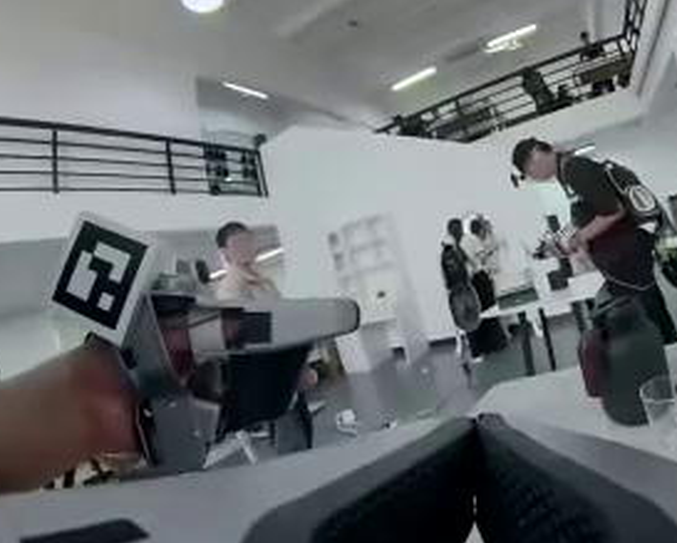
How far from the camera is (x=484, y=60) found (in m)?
7.833

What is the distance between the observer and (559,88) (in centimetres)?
481.3

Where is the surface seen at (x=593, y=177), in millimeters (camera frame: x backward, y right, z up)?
(-1439, 1177, 444)

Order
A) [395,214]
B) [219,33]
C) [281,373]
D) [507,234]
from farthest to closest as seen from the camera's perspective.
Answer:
[219,33], [395,214], [507,234], [281,373]

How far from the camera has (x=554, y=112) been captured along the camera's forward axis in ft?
14.865

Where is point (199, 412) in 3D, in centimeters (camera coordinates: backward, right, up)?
(-21.8, -8.1, -7.9)

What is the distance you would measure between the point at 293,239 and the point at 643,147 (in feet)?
19.264

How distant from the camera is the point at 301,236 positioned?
5.721m

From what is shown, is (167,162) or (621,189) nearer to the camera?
(621,189)

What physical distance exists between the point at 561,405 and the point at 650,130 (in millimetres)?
6381

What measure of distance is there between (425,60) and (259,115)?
424.0 cm

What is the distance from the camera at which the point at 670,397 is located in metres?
0.409

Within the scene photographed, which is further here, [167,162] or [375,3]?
[375,3]

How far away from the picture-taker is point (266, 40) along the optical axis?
22.739 feet

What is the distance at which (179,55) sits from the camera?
18.477 feet

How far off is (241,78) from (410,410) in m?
6.225

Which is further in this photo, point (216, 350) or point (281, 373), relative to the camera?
point (281, 373)

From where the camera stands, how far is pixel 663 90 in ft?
9.632

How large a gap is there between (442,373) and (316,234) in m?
2.782

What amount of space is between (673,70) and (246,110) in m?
7.146

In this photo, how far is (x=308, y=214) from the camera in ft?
18.379

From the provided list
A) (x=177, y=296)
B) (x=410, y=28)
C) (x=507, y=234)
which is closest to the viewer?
(x=177, y=296)

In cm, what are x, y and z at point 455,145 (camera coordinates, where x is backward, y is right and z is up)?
(-424.9, 135.6, 155.1)
